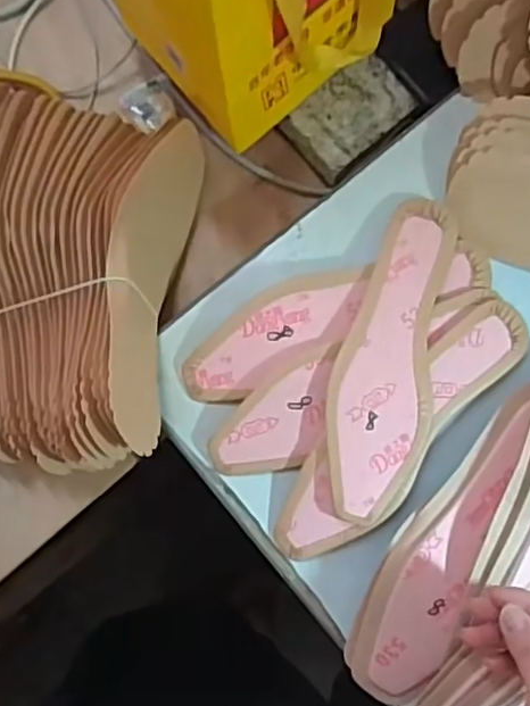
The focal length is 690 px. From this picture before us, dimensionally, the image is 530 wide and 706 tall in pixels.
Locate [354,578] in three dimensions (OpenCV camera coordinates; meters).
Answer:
(0.068, 0.174, 0.512)

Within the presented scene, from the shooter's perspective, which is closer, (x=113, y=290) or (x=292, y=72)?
(x=113, y=290)

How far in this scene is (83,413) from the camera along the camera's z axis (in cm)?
44.8

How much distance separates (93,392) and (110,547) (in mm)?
862

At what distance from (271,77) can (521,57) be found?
184 mm

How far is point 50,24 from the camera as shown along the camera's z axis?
0.646 meters

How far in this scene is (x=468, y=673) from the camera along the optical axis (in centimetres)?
46.5

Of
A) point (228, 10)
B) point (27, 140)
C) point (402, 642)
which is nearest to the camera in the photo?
point (228, 10)

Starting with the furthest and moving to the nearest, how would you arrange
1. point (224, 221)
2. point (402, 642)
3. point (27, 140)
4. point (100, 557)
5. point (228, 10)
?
point (100, 557)
point (224, 221)
point (27, 140)
point (402, 642)
point (228, 10)

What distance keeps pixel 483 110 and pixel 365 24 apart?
109 millimetres

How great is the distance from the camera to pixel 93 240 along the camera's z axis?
521 millimetres

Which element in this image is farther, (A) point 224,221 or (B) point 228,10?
(A) point 224,221

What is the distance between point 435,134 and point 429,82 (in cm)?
5.3

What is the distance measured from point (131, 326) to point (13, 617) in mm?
882

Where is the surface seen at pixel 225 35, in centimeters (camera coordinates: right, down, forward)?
(-2.4, -18.8, 44.5)

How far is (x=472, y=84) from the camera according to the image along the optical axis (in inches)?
22.06

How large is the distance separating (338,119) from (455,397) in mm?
249

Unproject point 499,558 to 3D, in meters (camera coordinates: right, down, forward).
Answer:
(0.164, 0.145, 0.467)

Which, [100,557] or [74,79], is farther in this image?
[100,557]

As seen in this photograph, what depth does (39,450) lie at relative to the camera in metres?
0.510

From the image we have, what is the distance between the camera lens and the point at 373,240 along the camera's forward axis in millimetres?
554

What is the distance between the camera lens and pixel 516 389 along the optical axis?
1.689 feet

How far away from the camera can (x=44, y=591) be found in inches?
46.76
